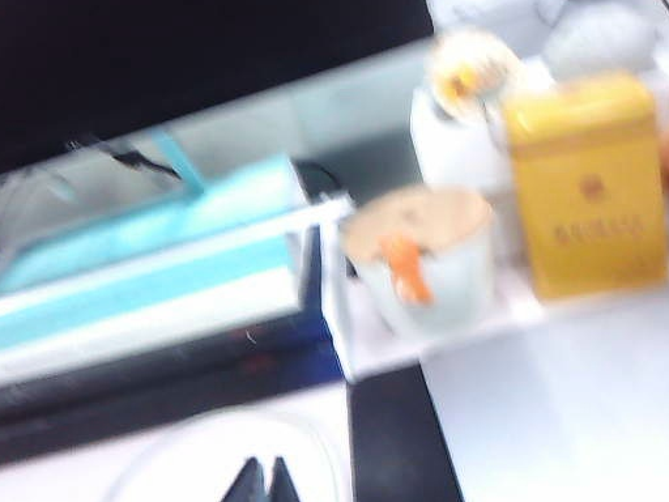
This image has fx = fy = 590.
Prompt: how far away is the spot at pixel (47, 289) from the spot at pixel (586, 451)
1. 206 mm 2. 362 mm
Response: 2.

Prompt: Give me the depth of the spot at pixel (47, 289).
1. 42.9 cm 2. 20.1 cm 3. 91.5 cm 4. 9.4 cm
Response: 1.

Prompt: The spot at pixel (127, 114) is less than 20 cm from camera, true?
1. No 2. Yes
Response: 1.

